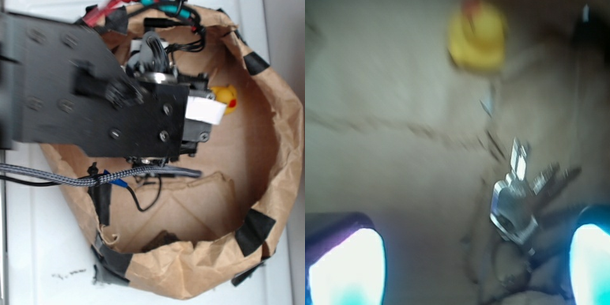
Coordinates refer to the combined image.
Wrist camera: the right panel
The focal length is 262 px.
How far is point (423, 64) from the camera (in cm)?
13.7
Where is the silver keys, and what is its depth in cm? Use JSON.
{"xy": [517, 197], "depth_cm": 14.6}
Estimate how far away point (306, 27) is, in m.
0.120
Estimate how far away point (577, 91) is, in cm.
15.1
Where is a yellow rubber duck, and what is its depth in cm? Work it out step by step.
Location: (477, 37)
Edges: (447, 34), (504, 37)
Size in the image = √((504 - 447)² + (37 - 34)²) = 57 px
Physical size ≈ 2.9 cm
Depth = focal length × physical size / size in the image = 262 × 2.9 / 57 = 13.3 cm
